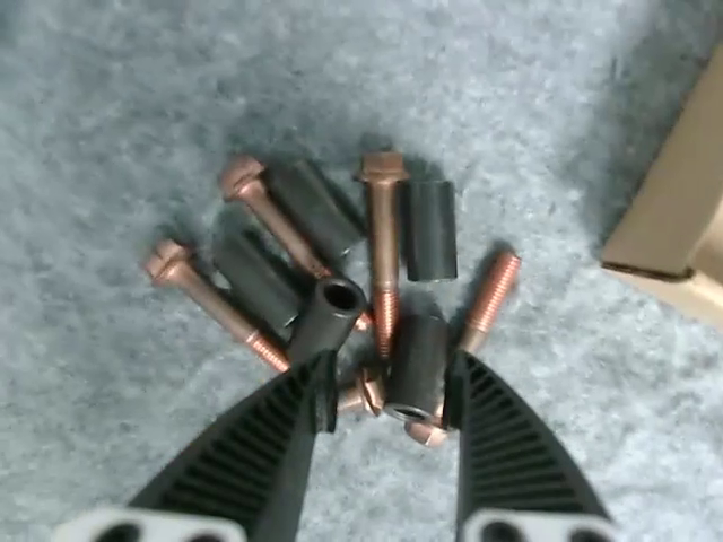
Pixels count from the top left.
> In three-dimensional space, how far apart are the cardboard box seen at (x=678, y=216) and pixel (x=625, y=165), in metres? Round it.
It's about 0.04m.
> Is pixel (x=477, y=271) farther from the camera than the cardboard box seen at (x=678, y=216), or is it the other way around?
Pixel (x=477, y=271) is the more distant one.
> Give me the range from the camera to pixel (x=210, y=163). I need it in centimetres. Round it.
Estimated at 18cm.
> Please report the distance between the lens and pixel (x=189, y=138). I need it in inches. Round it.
Its depth is about 7in.
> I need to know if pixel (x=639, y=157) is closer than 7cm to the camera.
no
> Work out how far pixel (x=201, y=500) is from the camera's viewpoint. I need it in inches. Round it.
Close to 3in.
